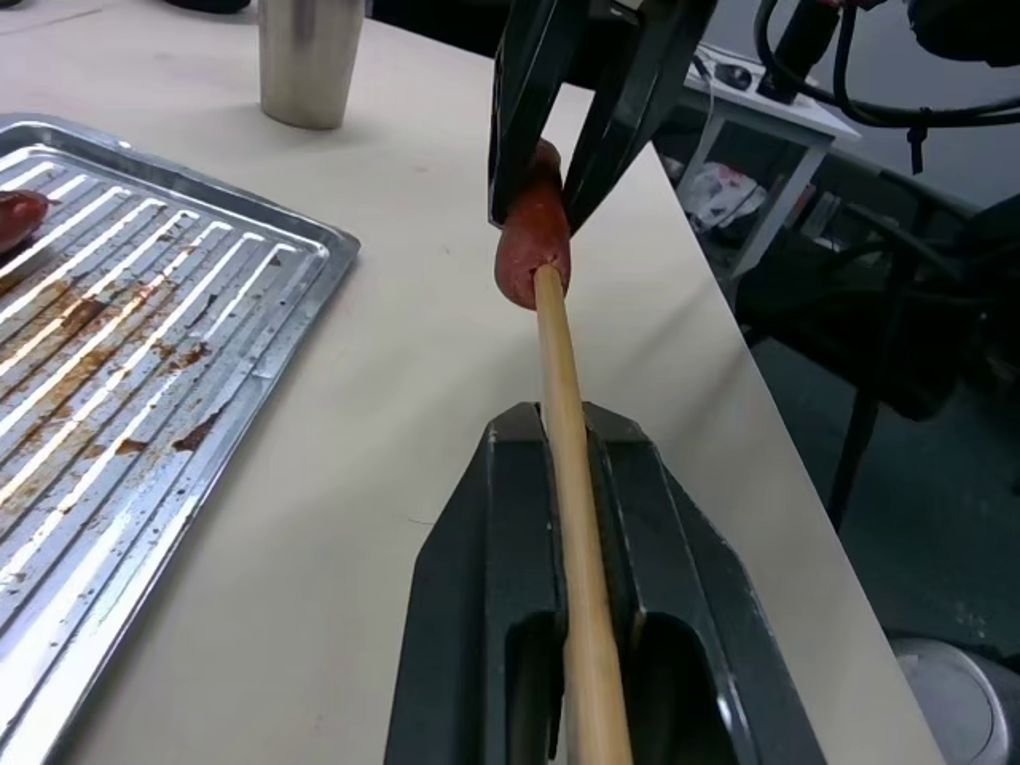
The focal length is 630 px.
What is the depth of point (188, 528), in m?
0.15
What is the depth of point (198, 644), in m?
0.13
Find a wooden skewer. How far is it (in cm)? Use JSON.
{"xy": [596, 713], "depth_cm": 5.6}
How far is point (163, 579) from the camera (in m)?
0.14
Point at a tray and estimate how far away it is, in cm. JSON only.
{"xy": [164, 294], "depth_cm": 21.5}
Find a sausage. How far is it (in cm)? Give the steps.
Pixel: (536, 230)
Edge pixels: (504, 224), (568, 224)
Apparent size = 568 - 504 = 64 px
True size: about 1.3 cm
Distance from the camera = focal length * true size / apparent size = 630 * 1.3 / 64 = 12.8 cm
